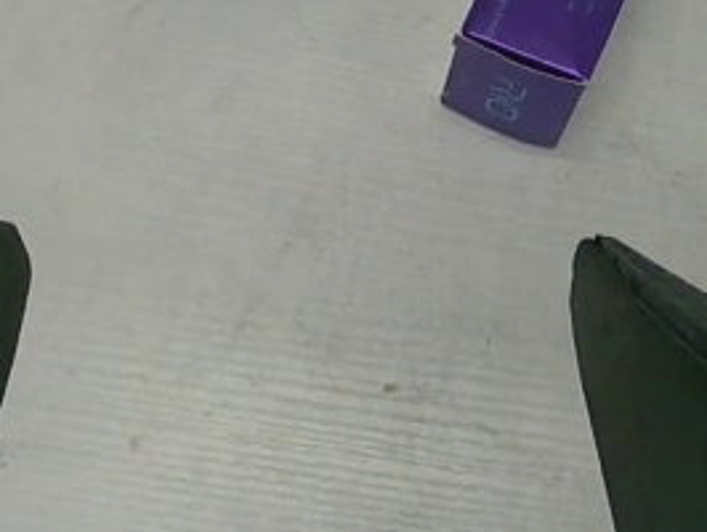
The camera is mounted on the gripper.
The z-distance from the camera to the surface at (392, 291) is 317 millimetres.
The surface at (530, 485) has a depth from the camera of 300 millimetres.
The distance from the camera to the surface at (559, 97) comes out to 297 millimetres.
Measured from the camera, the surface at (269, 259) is 321 millimetres away.
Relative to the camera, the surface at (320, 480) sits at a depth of 302 millimetres.
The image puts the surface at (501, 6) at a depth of 290 millimetres.
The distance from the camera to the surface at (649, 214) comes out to 323 millimetres.
